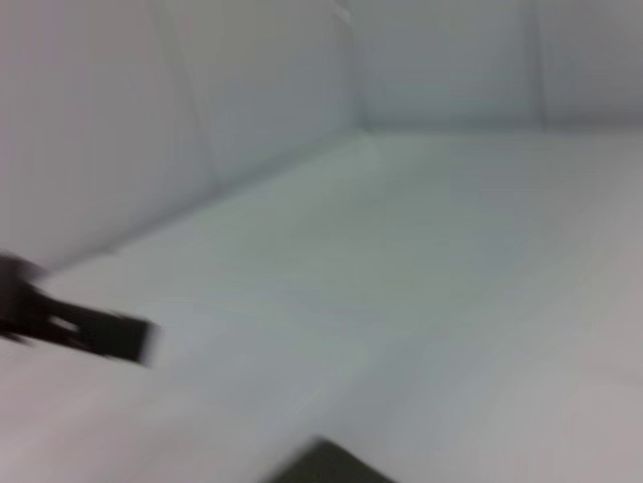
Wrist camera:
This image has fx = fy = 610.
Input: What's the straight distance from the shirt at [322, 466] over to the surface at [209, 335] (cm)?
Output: 20.9
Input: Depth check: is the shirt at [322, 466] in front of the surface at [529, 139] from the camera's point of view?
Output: yes
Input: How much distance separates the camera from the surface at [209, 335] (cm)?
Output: 54.0
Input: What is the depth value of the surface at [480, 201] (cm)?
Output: 68.0
